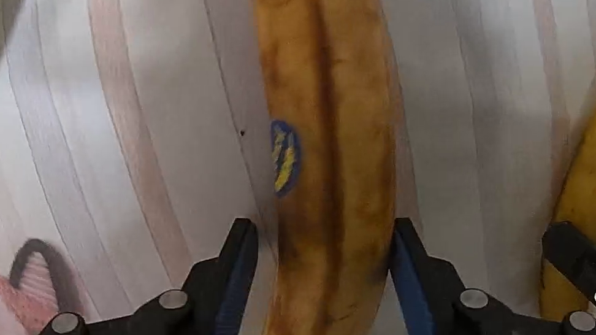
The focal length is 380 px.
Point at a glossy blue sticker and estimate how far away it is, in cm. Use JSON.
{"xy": [285, 157], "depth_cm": 9.6}
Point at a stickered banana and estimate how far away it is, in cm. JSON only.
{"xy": [324, 105], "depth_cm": 9.0}
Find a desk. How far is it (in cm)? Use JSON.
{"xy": [133, 19], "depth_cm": 9.3}
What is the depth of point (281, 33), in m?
0.077
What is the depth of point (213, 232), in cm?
10.6
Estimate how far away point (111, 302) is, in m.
0.102
